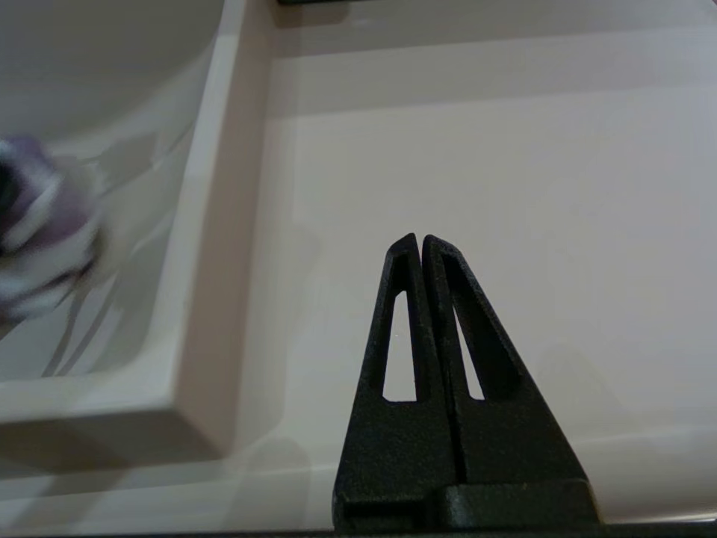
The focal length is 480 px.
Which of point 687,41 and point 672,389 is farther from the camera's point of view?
point 687,41

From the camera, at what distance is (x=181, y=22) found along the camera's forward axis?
0.376 m

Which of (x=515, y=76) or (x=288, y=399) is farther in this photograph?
(x=515, y=76)

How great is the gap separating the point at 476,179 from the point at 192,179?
0.168m

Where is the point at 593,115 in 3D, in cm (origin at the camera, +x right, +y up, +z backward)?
(16.4, 10.7, -32.4)

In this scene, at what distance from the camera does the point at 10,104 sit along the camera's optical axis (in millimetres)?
416

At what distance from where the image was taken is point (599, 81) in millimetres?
343

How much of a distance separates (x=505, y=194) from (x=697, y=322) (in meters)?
0.125

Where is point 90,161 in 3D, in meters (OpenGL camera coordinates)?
(-0.221, 0.089, -0.411)

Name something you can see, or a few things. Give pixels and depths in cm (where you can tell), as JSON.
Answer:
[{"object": "basin", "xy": [156, 246]}, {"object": "cream counter", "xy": [544, 187], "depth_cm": 29.3}, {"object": "towel", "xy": [7, 240]}]

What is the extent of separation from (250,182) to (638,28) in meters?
0.335

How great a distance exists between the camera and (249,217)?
0.954 feet

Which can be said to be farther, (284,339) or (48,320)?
(48,320)

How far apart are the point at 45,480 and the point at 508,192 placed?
0.281 meters

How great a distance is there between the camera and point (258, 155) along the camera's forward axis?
1.064ft

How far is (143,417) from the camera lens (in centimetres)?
18.0

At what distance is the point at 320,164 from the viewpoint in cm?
32.5

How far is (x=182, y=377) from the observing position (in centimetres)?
18.5
